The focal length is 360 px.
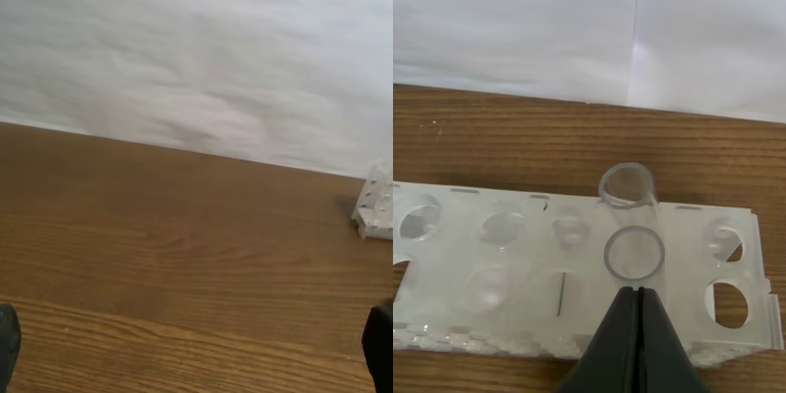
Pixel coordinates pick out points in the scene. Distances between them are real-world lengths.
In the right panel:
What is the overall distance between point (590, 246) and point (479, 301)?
4.4 cm

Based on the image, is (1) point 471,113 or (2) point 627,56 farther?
(1) point 471,113

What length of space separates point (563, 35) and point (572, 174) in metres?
0.095

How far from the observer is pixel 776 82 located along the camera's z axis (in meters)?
0.248

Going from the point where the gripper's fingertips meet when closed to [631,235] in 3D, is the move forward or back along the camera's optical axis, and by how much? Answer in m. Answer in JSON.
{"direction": "forward", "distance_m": 0.039}

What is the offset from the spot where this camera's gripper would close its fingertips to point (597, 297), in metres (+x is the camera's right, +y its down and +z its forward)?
(-0.010, 0.005, 0.031)

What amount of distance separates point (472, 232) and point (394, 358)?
0.115 meters

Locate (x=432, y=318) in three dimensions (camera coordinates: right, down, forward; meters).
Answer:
(-0.054, 0.042, 0.131)

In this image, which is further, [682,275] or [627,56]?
[627,56]

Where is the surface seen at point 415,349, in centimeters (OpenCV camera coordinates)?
(-9.5, 8.5, 20.9)

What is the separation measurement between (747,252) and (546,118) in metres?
0.202

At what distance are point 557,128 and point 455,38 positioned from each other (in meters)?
0.092

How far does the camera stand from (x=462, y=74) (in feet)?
0.970

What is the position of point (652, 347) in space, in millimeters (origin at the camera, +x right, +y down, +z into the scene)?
(13, 30, 70)

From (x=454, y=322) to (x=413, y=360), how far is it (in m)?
0.101

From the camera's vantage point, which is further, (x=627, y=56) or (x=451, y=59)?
(x=451, y=59)

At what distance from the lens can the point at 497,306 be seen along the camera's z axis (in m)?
0.132

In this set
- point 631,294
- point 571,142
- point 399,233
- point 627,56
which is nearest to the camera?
point 631,294

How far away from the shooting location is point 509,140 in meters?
0.281

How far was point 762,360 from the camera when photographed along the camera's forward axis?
19.2 centimetres

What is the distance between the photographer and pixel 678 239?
0.135 metres

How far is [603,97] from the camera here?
289 mm

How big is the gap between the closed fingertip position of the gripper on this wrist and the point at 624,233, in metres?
0.043

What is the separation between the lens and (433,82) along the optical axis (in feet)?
1.009

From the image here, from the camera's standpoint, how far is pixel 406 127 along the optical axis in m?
0.291

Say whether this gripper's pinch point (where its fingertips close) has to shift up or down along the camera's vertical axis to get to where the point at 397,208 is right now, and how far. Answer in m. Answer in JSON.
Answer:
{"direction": "up", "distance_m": 0.027}

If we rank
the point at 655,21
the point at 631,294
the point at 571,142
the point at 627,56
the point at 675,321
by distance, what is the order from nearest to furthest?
the point at 631,294
the point at 675,321
the point at 655,21
the point at 627,56
the point at 571,142
